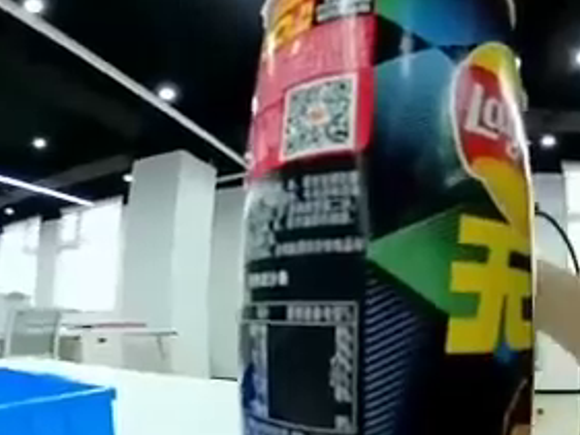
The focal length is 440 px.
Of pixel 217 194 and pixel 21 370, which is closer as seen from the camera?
pixel 21 370

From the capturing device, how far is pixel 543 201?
4324 mm

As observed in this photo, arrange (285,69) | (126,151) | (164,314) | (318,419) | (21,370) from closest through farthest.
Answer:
(318,419), (285,69), (21,370), (164,314), (126,151)

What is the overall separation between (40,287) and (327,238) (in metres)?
6.867

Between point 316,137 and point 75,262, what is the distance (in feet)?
20.695

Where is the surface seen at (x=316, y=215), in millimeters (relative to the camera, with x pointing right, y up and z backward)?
(4, 0, -72)

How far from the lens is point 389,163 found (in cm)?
7.0

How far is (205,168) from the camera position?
198.55 inches

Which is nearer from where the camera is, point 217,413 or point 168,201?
point 217,413

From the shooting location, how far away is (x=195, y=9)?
9.285ft

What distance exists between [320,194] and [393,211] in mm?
12

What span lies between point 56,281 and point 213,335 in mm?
2621

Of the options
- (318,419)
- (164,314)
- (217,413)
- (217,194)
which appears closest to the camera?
(318,419)

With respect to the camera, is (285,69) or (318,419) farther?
(285,69)

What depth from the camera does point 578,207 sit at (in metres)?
4.113

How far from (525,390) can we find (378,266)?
3.6 centimetres

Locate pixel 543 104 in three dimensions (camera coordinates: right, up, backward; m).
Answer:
(2.222, 1.163, -3.443)

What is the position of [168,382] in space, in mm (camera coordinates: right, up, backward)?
(-237, -290, -749)

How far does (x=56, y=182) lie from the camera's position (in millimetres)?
5322

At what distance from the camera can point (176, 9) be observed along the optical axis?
2.821 m

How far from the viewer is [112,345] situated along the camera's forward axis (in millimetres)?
2998

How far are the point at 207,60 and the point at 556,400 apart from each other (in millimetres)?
4599

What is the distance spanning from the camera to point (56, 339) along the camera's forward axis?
251.2 centimetres
